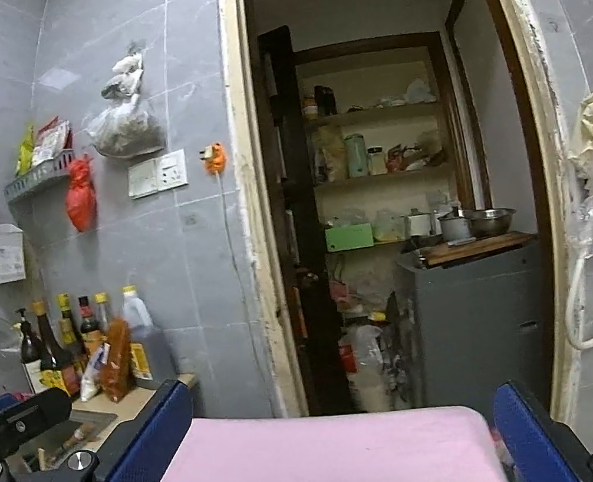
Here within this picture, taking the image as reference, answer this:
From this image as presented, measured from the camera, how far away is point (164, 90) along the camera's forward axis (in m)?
0.832

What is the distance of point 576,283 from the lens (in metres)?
0.540

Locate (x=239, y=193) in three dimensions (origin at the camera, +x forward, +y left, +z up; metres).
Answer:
(0.814, 0.130, 0.109)

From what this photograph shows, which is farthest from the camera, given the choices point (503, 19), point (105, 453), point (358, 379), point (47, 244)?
point (358, 379)

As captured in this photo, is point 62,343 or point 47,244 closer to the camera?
point 62,343

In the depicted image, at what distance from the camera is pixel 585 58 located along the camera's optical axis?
572 millimetres

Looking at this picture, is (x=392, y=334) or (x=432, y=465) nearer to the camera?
(x=432, y=465)

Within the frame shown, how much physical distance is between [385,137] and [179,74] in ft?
4.893

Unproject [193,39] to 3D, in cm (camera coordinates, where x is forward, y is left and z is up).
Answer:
(81.1, 27.9, 52.5)

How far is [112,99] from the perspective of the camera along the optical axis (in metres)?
0.788

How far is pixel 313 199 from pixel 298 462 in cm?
135.7

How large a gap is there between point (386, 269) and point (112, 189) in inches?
61.17

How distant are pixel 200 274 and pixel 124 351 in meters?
0.269

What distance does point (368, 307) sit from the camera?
195.3 cm

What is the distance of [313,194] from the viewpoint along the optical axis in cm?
169.8

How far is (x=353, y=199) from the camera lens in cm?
210.7

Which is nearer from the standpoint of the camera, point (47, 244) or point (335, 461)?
point (335, 461)

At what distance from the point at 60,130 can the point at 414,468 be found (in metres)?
1.150

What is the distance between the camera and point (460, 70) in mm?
1666

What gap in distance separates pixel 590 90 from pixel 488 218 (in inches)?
25.85

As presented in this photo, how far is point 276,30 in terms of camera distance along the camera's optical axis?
5.187 ft

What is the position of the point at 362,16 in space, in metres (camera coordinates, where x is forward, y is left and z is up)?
(1.864, -0.348, 1.366)

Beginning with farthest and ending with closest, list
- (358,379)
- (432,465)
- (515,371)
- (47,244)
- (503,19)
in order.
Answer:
(358,379), (515,371), (47,244), (503,19), (432,465)
